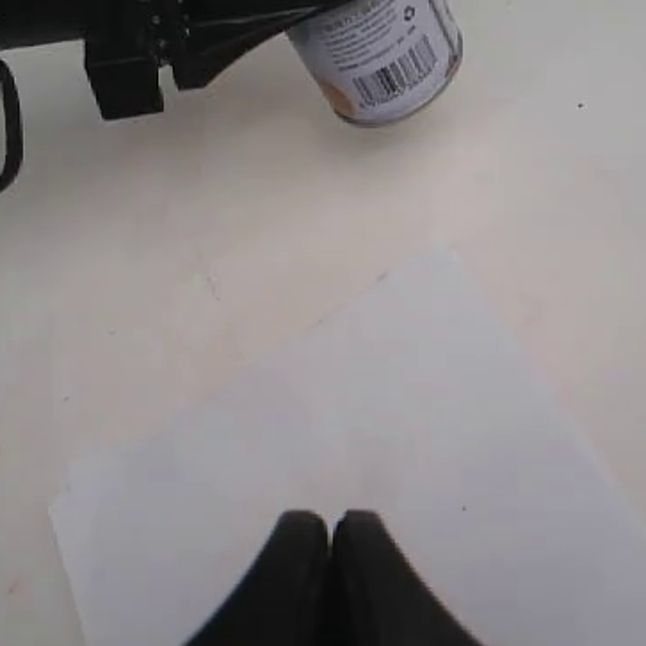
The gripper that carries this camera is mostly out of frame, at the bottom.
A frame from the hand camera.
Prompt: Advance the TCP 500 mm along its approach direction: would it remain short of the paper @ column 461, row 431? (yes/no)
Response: no

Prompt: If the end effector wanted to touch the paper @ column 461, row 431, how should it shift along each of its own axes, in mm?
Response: Shift 61 mm right, 76 mm down and 231 mm forward.

